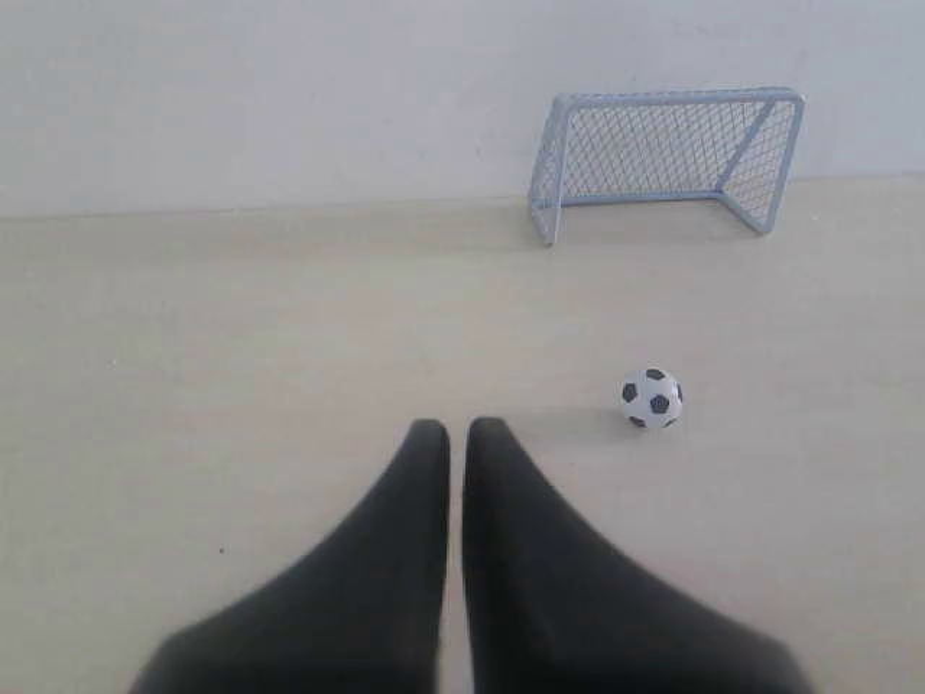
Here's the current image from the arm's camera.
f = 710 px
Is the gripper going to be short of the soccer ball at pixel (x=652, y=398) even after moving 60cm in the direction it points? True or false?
False

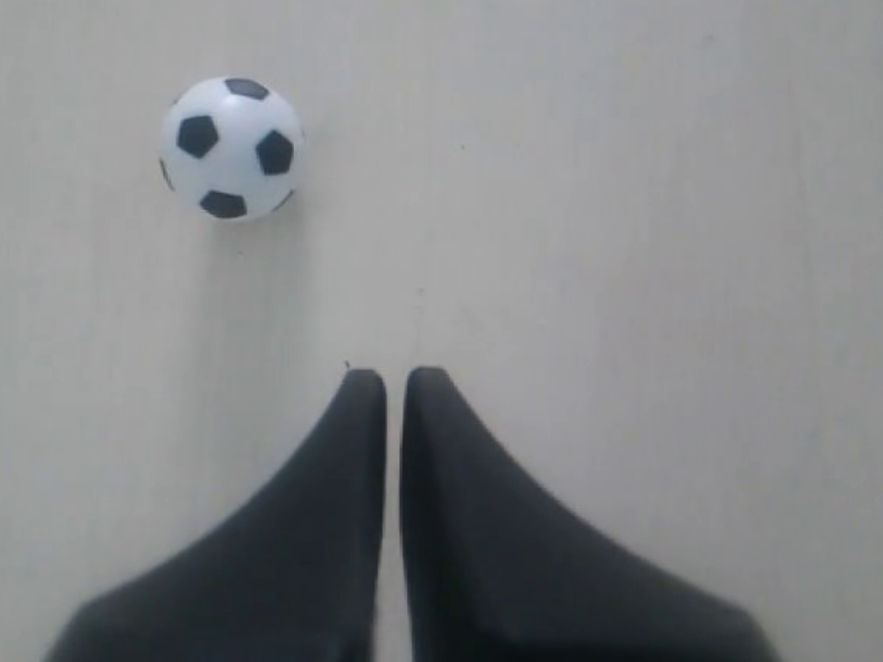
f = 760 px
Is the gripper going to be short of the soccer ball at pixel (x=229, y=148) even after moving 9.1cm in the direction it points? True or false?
False

